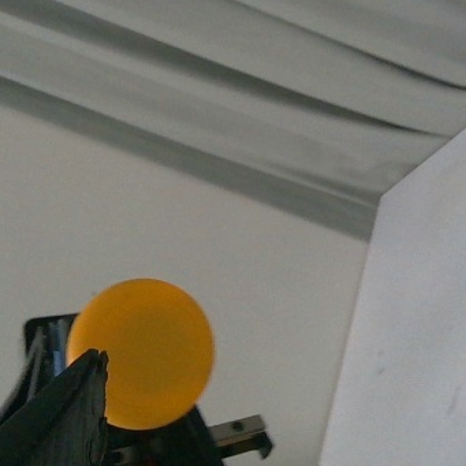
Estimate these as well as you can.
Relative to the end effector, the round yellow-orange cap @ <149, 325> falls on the left.
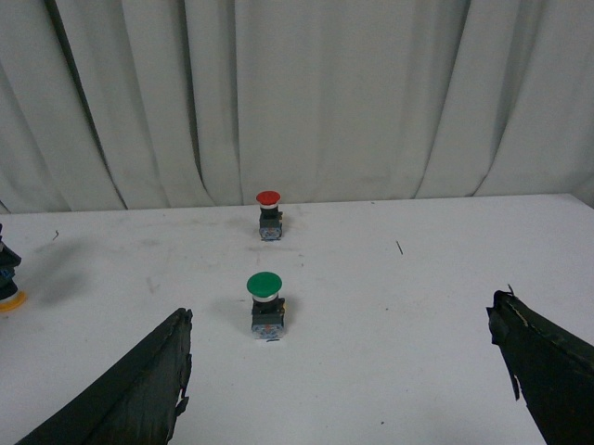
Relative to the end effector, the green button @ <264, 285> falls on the left.
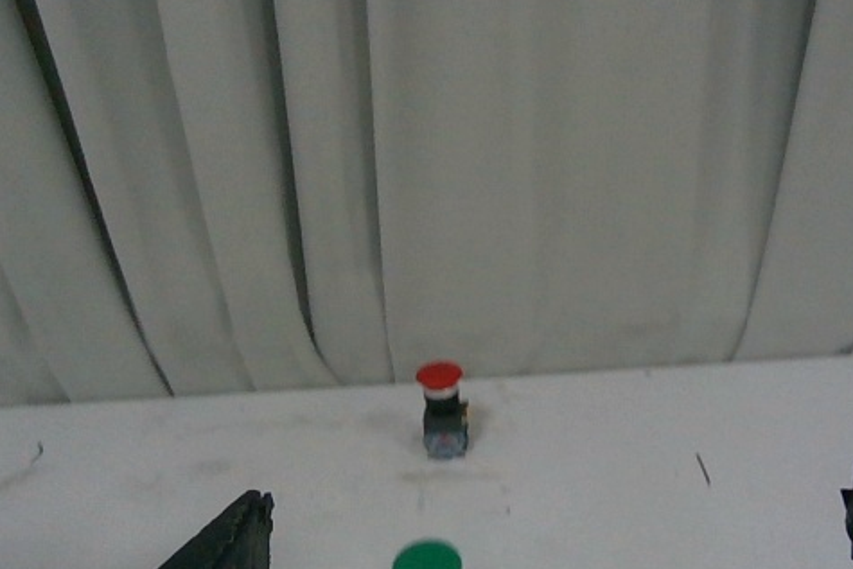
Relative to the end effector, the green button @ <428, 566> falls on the left.
